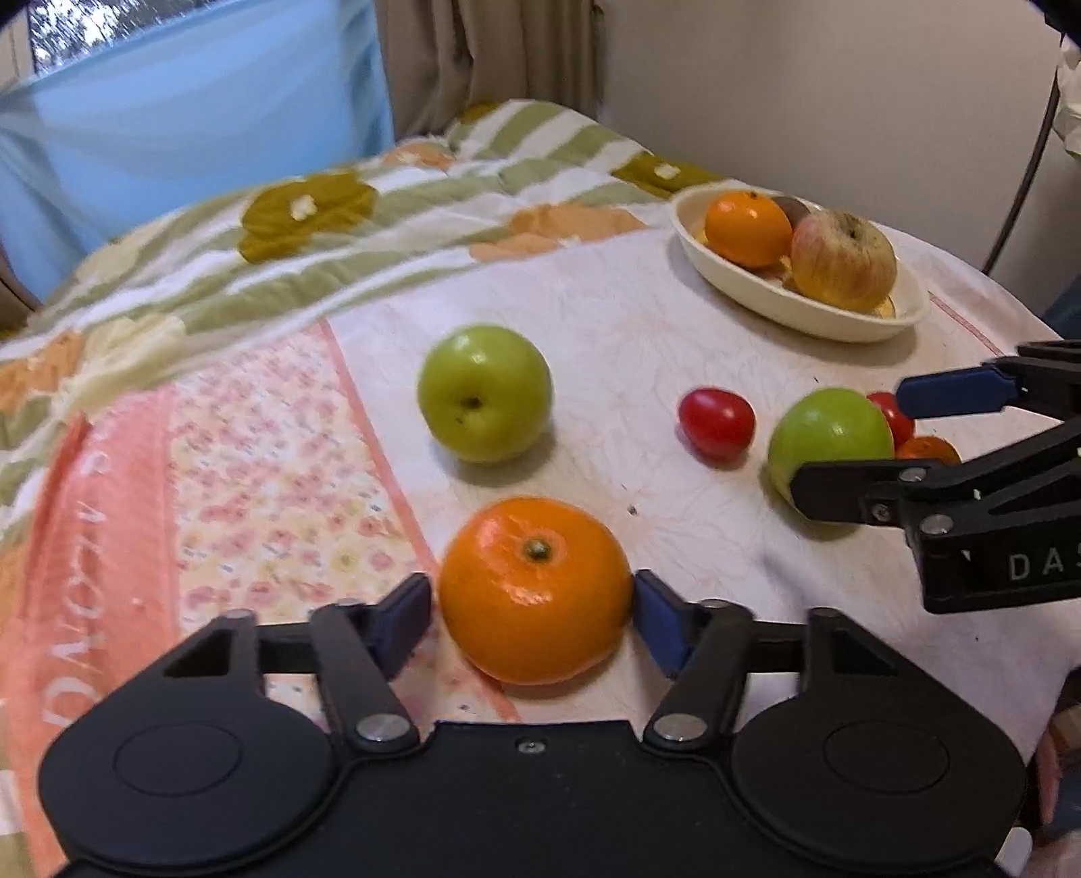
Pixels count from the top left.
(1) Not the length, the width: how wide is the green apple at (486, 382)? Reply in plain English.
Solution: The physical width of the green apple at (486, 382) comes out to 0.051 meters.
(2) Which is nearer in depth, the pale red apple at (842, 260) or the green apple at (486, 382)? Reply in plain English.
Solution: Of the pale red apple at (842, 260) and the green apple at (486, 382), the one in front from the camera's view is the green apple.
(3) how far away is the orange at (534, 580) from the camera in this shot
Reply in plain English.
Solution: The orange at (534, 580) is at a depth of 0.131 meters.
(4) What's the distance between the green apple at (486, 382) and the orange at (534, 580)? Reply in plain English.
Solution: The orange at (534, 580) lies at a distance from the green apple at (486, 382) of about 0.078 meters.
